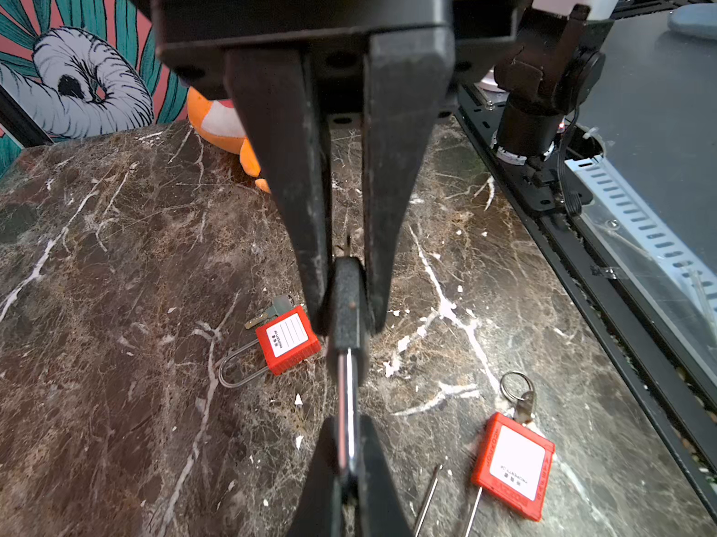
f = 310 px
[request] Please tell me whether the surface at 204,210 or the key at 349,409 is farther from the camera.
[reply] The surface at 204,210 is farther.
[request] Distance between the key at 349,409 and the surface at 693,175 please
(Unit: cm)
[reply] 48.9 cm
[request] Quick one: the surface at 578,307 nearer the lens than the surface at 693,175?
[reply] Yes.
